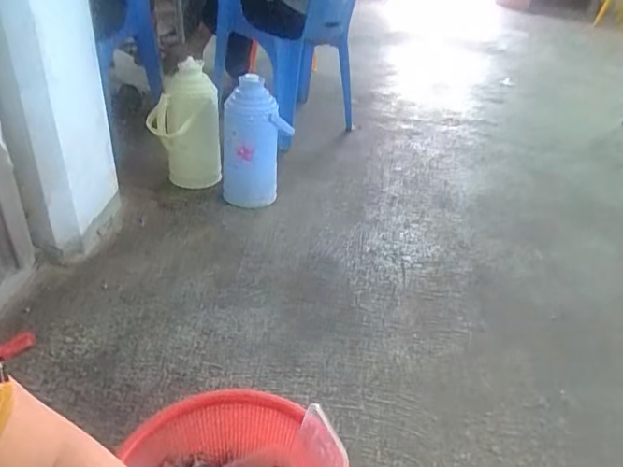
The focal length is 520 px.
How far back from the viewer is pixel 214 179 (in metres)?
1.615

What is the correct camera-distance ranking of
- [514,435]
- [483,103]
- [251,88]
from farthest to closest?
[483,103], [251,88], [514,435]

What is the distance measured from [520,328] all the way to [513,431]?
305 mm

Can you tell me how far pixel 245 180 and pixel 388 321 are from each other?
2.014 ft

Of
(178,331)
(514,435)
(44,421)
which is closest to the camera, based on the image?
(44,421)

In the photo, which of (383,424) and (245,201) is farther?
(245,201)

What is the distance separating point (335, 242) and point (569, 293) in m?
0.609

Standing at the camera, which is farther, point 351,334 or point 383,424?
point 351,334

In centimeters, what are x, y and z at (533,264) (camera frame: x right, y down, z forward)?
(60.1, 8.5, 140.5)

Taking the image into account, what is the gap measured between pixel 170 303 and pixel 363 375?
46.9 cm

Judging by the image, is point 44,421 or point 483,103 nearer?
point 44,421

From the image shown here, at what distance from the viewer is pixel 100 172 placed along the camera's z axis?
135.8 centimetres

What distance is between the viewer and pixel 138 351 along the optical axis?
106.1cm

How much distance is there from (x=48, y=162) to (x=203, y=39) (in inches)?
49.15

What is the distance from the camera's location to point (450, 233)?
5.024ft

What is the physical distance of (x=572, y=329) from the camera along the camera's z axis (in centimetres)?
119.7

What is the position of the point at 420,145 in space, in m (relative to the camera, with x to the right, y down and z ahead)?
(0.441, -0.358, 2.102)

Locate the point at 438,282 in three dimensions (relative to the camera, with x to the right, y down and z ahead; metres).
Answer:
(0.320, 0.124, 1.309)

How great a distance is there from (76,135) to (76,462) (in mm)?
1041

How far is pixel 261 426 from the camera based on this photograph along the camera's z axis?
831 millimetres

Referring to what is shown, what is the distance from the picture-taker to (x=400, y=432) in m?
0.940

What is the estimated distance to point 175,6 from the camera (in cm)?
244.2

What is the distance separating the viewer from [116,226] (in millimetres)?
1418
